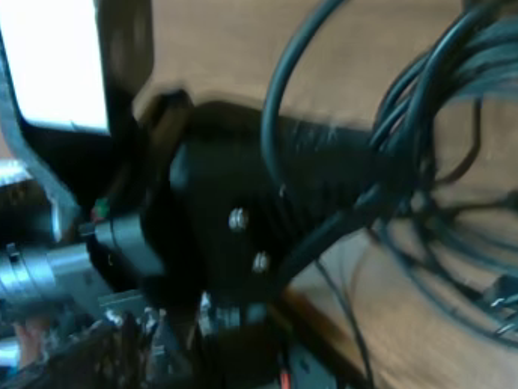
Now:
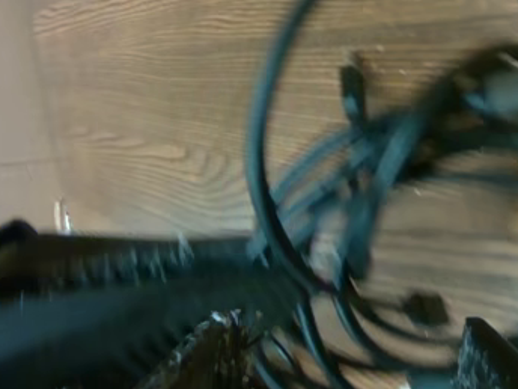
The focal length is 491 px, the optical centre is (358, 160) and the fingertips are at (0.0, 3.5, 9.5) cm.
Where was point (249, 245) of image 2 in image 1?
[372, 130]
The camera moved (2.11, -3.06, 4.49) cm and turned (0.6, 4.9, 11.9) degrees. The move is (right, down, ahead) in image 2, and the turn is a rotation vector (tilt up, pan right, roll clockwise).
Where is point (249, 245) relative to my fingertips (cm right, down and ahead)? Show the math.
Match in image 1: (372, 130)
Lens distortion: small
Corrected for the turn = (372, 130) rotated by (-0.6, -4.9, -11.9) degrees = (324, 137)
Shift in y = 137 − 245 = -108 px
Pixels from centre = 137 − 160 = -23 px
Depth = (focal length × move down − pixels from centre × move ahead) / shift = (491 × (-3.06) − (-23) × 4.49) / (-108) = (-1502.46 − (-103.27)) / (-108) = -1399.19 / (-108) = 13.0 cm
Right of the camera = (x − centre x) × depth / focal length = (249 − 358) × 13.0 / 491 = -2.9 cm
Down from the camera = (y − centre y) × depth / focal length = (245 − 160) × 13.0 / 491 = 2.3 cm
From the fingertips = (right, down, depth) − fingertips = (-2.9, 2.3, 13.0) − (0.0, 3.5, 9.5) = (-2.9, -1.2, 3.5) cm
Between the fingers? no
